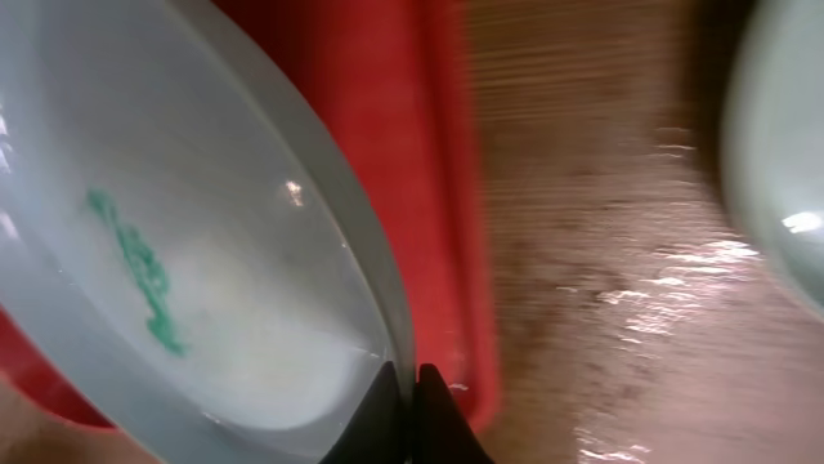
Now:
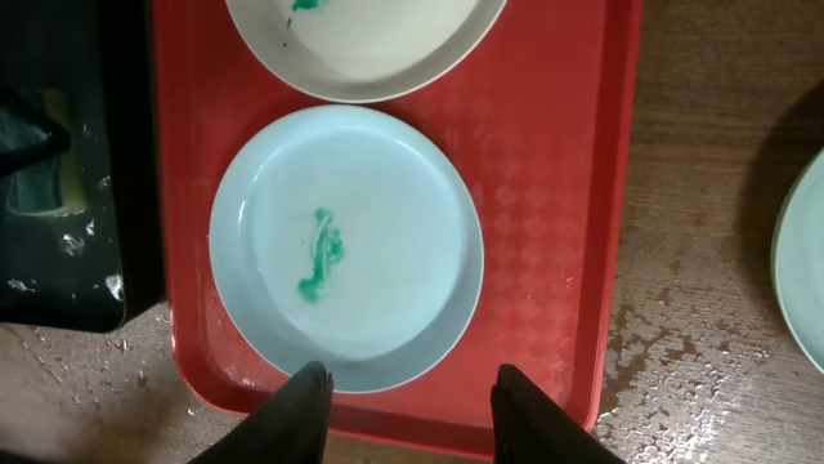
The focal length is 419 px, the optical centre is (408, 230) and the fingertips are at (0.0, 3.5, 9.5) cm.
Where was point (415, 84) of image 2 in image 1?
out of view
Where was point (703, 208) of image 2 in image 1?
[616, 66]
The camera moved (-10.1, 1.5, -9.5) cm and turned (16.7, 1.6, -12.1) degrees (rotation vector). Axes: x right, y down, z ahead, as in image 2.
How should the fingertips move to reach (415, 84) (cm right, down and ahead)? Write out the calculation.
Same point in image 1: out of view, so can't triangulate
Depth: about 25.3 cm
Right of the camera = (x - centre x) * depth / focal length = (415 - 408) * 25.3 / 419 = 0.4 cm
Down from the camera = (y - centre y) * depth / focal length = (84 - 230) * 25.3 / 419 = -8.8 cm
Offset = (right, down, depth) - fingertips = (0.4, -8.8, 25.3) - (0.0, 3.5, 9.5) = (0.4, -12.3, 15.8) cm
Between the fingers? no
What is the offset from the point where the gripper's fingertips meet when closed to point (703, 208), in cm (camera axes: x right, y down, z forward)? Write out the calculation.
Same point in image 1: (616, 66)
Lens distortion: small
With the camera's turn undone = (616, 66) rotated by (-16.7, -1.6, 12.1) degrees = (607, 238)
Parallax in x = 607 - 703 = -96 px
Pixels from centre = 607 - 408 = 199 px
Depth = (focal length * move right - pixels from centre * move ahead) / parallax = (419 * (-10.1) - 199 * (-9.5)) / (-96) = (-4231.9 - (-1890.5)) / (-96) = -2341.4 / (-96) = 24.4 cm
Right of the camera: about 17.4 cm
Down from the camera: about -1.3 cm
Offset = (right, down, depth) - fingertips = (17.4, -1.3, 24.4) - (0.0, 3.5, 9.5) = (17.4, -4.8, 14.9) cm
Between the fingers? no
